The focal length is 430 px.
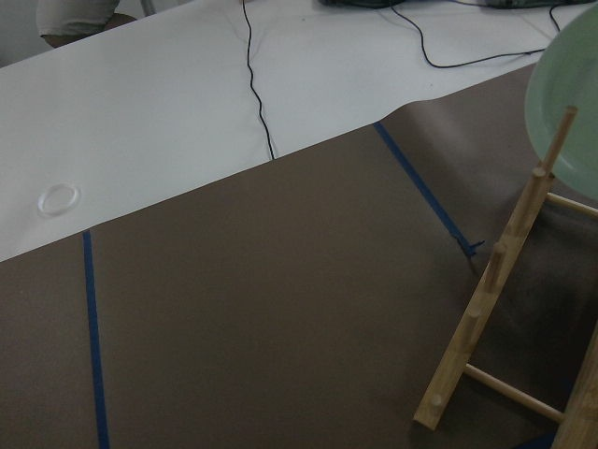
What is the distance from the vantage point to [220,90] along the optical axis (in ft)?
2.679

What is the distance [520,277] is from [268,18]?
30.53 inches

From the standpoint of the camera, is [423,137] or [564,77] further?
[423,137]

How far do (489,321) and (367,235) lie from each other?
15.1 centimetres

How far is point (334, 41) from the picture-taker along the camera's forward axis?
0.874 metres

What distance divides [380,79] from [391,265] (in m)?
0.454

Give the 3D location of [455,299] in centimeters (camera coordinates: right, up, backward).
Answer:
(15.4, -7.2, -43.0)

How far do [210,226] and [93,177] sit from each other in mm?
301

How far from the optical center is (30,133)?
0.807 metres

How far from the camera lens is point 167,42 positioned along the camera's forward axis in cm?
92.7

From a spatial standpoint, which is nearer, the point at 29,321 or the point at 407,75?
the point at 29,321

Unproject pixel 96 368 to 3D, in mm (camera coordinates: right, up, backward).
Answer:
(-210, -146, -450)

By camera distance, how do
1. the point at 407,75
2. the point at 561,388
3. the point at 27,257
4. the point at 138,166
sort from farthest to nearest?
1. the point at 407,75
2. the point at 138,166
3. the point at 27,257
4. the point at 561,388

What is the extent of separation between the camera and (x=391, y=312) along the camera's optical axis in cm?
43.3

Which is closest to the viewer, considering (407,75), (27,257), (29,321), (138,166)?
(29,321)

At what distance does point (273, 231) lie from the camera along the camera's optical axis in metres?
0.512

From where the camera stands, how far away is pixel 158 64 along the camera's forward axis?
2.891 feet

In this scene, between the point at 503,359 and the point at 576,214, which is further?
the point at 576,214

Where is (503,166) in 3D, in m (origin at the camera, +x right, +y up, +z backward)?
(0.240, 0.071, -0.512)

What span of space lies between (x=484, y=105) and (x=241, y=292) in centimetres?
40.0

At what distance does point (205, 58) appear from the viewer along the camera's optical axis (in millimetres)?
888

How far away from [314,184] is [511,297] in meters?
0.254

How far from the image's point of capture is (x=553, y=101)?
382 mm
